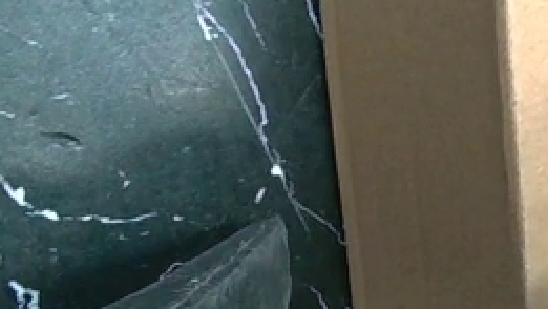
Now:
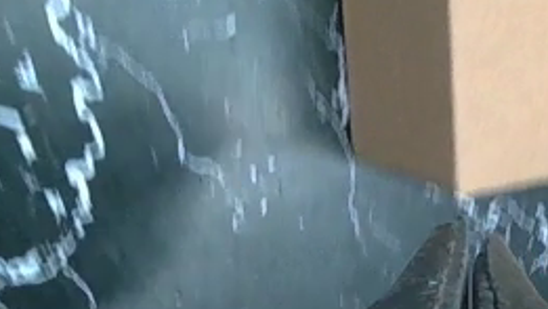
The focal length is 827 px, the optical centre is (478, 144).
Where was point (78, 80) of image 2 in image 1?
out of view
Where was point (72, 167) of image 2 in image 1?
out of view
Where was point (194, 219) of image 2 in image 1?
out of view
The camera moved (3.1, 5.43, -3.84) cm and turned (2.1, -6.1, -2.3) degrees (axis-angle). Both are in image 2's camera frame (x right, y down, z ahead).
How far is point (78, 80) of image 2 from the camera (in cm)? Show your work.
In image 1: out of view, so can't triangulate
Depth ≈ 18.4 cm
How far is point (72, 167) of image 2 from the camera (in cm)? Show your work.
In image 1: out of view, so can't triangulate
Depth ≈ 18.5 cm
